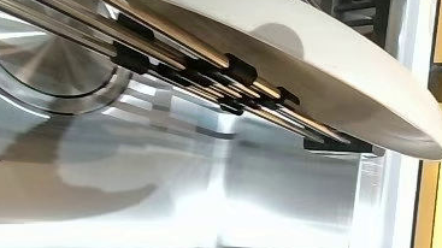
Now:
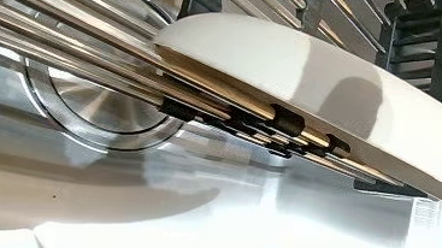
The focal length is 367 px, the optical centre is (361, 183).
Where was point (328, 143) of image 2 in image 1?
[279, 95]
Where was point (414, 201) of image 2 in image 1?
[360, 159]
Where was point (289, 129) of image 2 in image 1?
[243, 78]
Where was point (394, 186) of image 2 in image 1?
[341, 143]
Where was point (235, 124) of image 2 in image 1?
[190, 75]
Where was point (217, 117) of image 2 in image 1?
[172, 67]
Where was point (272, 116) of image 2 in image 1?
[227, 65]
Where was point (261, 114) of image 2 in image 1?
[217, 63]
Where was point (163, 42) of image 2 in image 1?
out of view
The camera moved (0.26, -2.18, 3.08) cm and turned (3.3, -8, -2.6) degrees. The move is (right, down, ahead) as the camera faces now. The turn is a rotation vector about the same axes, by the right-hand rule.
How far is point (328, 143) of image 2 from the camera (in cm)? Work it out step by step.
In image 1: (279, 95)
Lens distortion: small
Without the rotation = (279, 95) rotated by (-3.3, 8, 2.6) degrees = (336, 116)
Shift in y = 116 - 143 = -27 px
Pixels from centre = 116 - 183 = -67 px
Depth = (focal length * move down - pixels from centre * move ahead) / shift = (367 * (-2.18) - (-67) * 3.08) / (-27) = (-800.06 - (-206.36)) / (-27) = -593.7 / (-27) = 22.0 cm
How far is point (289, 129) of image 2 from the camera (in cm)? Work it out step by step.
In image 1: (243, 78)
Lens distortion: small
Without the rotation = (243, 78) rotated by (-3.3, 8, 2.6) degrees = (303, 100)
Shift in y = 100 - 129 = -29 px
Pixels from centre = 100 - 183 = -83 px
Depth = (focal length * move down - pixels from centre * move ahead) / shift = (367 * (-2.18) - (-83) * 3.08) / (-29) = (-800.06 - (-255.64)) / (-29) = -544.42 / (-29) = 18.8 cm
